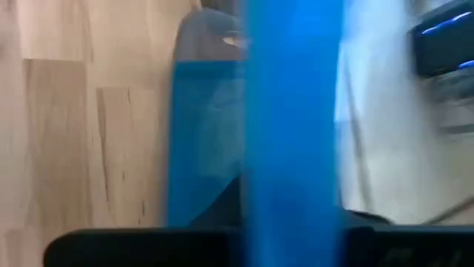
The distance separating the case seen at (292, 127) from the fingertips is 4.8 centimeters.
